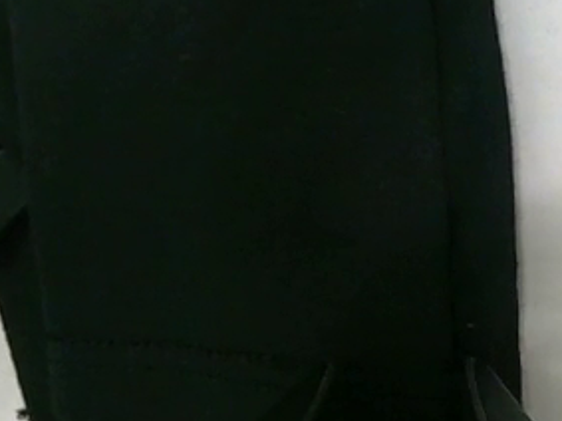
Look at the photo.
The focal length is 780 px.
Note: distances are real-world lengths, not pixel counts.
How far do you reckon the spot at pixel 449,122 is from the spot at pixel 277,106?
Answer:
~0.035 m
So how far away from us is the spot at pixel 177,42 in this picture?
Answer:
~0.168 m
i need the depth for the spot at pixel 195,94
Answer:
~0.168 m
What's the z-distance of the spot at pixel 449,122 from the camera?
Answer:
~0.145 m
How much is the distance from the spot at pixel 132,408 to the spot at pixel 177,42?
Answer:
~0.083 m
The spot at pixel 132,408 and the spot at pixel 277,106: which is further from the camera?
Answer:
the spot at pixel 132,408
